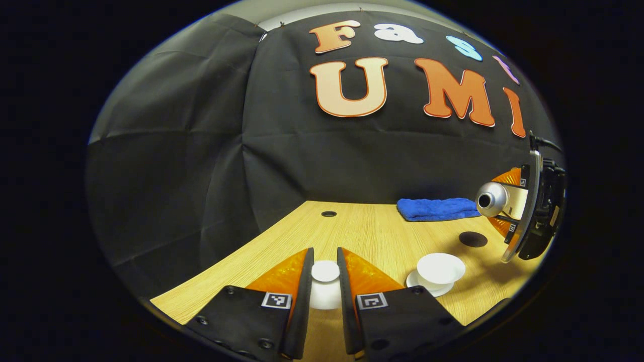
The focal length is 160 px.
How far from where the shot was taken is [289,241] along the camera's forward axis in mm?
382

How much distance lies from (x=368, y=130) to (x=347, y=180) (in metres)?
0.24

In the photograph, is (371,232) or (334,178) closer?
(371,232)

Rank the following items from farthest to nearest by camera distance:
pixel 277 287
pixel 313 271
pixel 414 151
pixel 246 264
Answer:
pixel 414 151 → pixel 246 264 → pixel 313 271 → pixel 277 287

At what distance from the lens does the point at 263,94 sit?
0.60 m

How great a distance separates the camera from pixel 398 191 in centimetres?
60.7

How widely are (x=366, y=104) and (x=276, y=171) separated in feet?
1.62

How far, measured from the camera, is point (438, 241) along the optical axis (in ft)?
1.03

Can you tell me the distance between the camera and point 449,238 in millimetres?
309

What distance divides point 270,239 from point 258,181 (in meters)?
0.39

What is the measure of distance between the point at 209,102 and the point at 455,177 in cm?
99.0

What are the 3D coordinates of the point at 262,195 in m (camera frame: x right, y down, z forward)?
(-0.280, 0.061, 0.714)

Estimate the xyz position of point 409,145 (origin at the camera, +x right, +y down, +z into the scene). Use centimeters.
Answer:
(32.9, -16.5, 53.2)

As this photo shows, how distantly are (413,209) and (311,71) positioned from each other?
0.77 meters

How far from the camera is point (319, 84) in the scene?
1.853ft

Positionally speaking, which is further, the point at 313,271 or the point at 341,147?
the point at 341,147

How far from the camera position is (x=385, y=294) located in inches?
2.46

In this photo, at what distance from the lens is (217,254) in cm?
44.1

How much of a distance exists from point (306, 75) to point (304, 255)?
763 mm

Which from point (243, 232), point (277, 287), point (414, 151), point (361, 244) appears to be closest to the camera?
point (277, 287)

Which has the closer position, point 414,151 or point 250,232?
point 414,151

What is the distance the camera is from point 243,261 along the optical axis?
0.874 ft

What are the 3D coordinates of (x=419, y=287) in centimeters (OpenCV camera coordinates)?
(5.6, 6.8, 6.1)
